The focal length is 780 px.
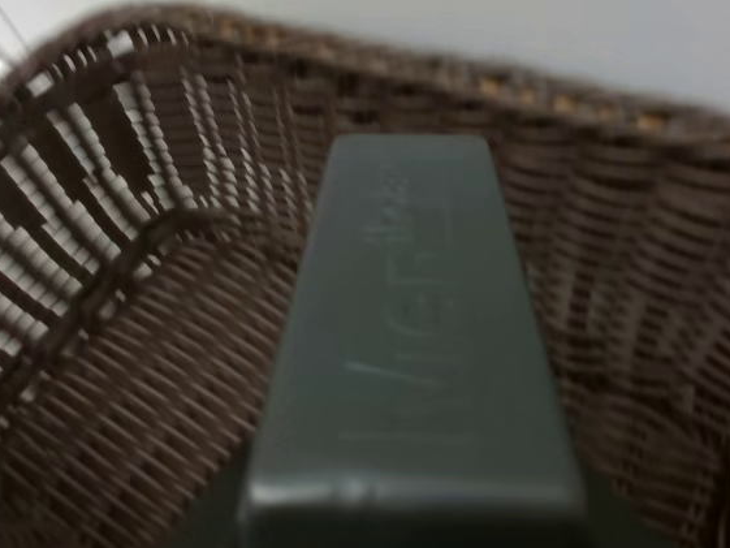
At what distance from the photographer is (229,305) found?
304 millimetres

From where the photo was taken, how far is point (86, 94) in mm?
287

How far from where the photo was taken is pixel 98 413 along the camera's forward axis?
0.930ft

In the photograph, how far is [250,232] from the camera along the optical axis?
31.8 cm

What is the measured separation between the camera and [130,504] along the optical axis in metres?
0.260

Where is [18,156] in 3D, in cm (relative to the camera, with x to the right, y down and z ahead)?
(-11.9, -4.0, 27.5)

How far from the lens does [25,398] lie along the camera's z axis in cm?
29.0

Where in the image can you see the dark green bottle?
(414, 361)

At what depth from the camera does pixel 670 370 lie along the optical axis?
0.241m

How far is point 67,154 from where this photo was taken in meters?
0.289

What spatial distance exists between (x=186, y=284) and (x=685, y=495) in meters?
0.194

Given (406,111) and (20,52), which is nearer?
(406,111)

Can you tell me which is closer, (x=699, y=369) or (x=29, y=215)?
(x=699, y=369)

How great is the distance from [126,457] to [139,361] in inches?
1.51

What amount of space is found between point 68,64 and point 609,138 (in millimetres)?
188

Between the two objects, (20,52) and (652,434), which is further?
(20,52)

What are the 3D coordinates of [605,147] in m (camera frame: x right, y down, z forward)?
(0.064, -0.033, 0.208)

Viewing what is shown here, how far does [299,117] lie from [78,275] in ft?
0.352
